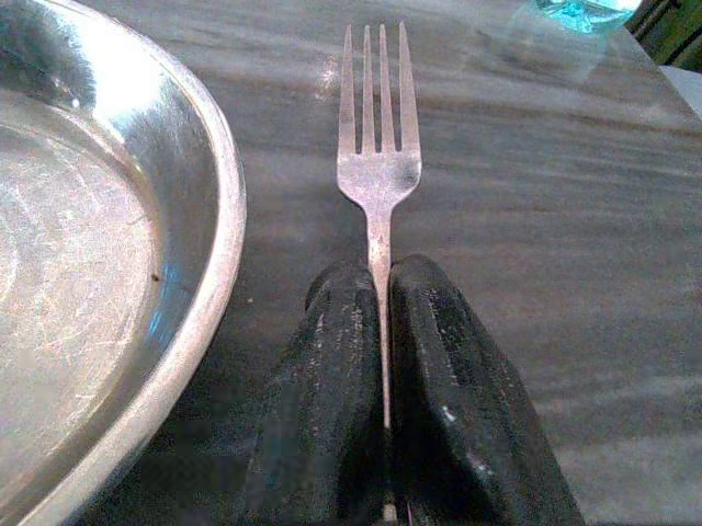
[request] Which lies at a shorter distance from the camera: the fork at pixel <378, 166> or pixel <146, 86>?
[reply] pixel <146, 86>
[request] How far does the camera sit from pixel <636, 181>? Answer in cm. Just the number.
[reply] 17.7
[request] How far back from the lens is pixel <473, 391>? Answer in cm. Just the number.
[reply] 5.9
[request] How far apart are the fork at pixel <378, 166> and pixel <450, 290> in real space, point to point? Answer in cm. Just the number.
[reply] 6.4
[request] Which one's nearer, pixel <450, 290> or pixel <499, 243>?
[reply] pixel <450, 290>
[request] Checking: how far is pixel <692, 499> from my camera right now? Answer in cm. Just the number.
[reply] 10.0
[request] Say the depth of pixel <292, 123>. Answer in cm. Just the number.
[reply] 15.3
